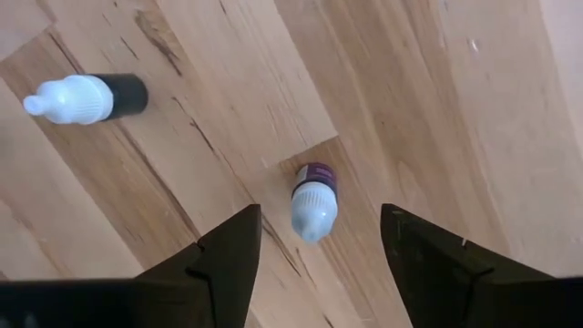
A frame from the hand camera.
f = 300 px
the purple-bodied food coloring bottle at (x=311, y=200), width
Answer in a sentence. The width of the purple-bodied food coloring bottle at (x=311, y=200) is 1.8 centimeters.
Please tell me the depth of the purple-bodied food coloring bottle at (x=311, y=200) as seen from the camera. Answer in a sentence. The range from the camera to the purple-bodied food coloring bottle at (x=311, y=200) is 10.6 centimeters.
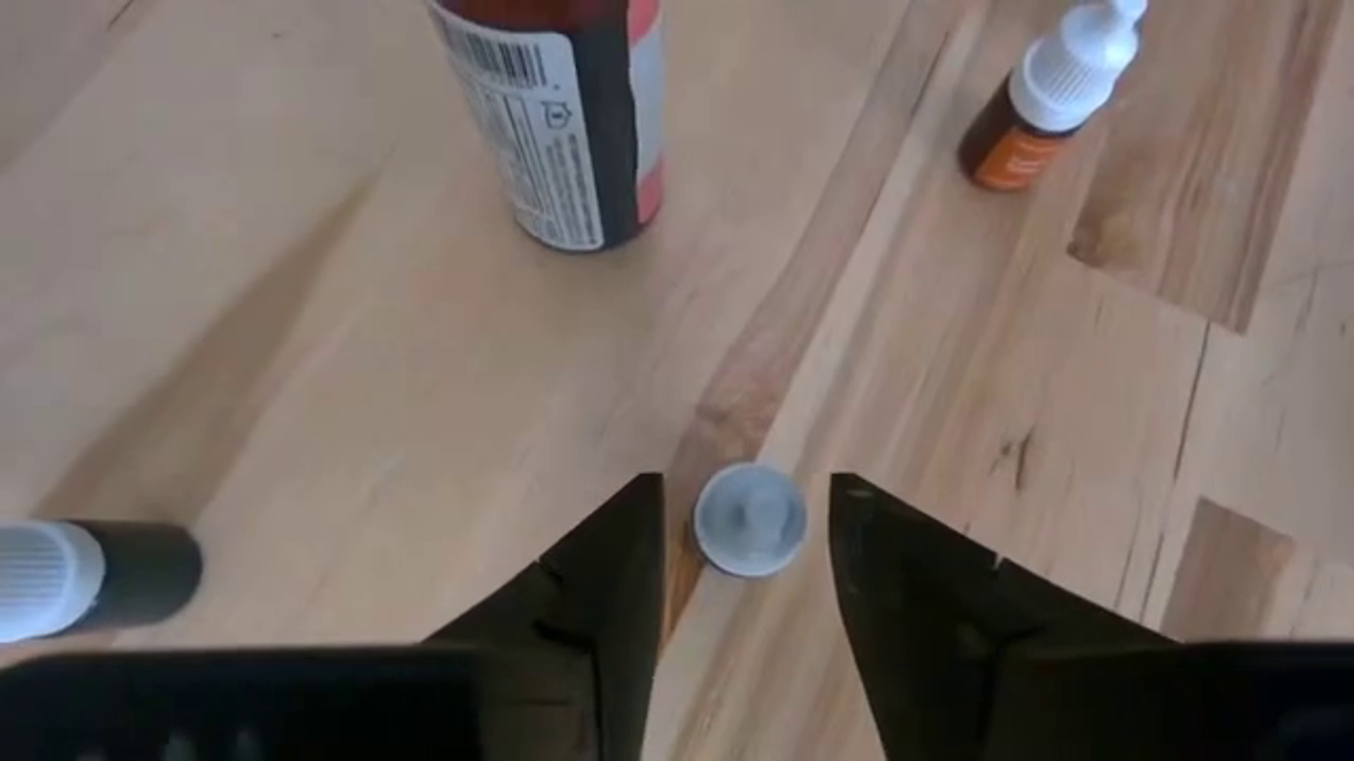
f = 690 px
the white-capped bottle at (x=754, y=518), width
Answer in a sentence. The width of the white-capped bottle at (x=754, y=518) is 2.2 centimeters.
Please tell me the depth of the red-labelled bottle at (x=557, y=110) as seen from the camera. Answer in a sentence. The range from the camera to the red-labelled bottle at (x=557, y=110) is 10.4 centimeters.
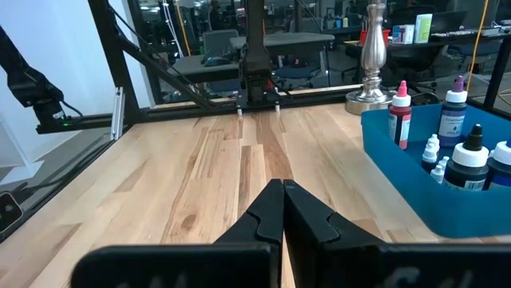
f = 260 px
Please tell me the depth of the blue tray at (x=414, y=191) as seen from the camera. Answer in a sentence. The range from the camera to the blue tray at (x=414, y=191) is 31.3 centimeters.
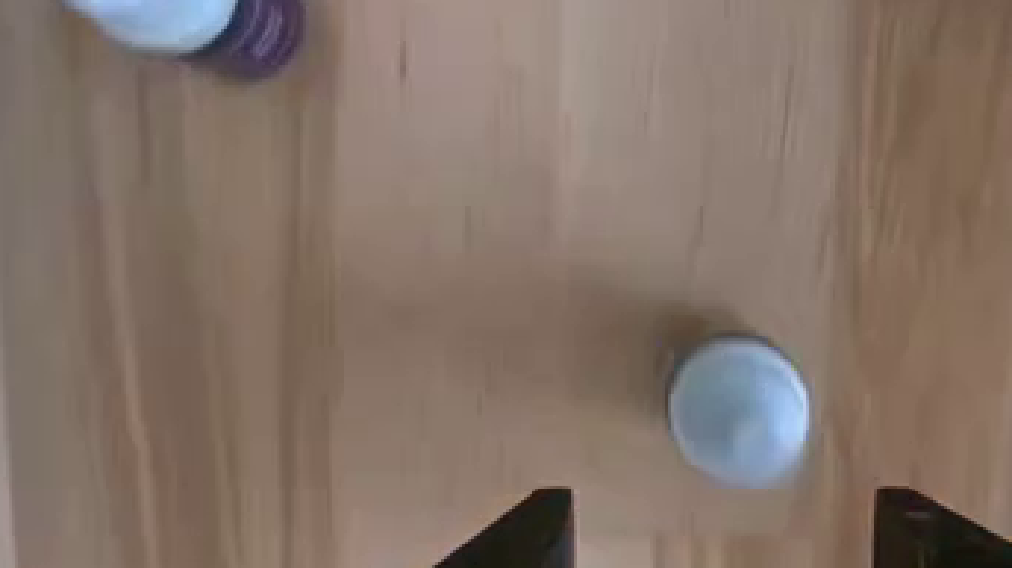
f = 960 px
Please tell me the depth of the food coloring bottle at (x=736, y=410) as seen from the camera. Answer in a sentence. The range from the camera to the food coloring bottle at (x=736, y=410) is 11.5 centimeters.
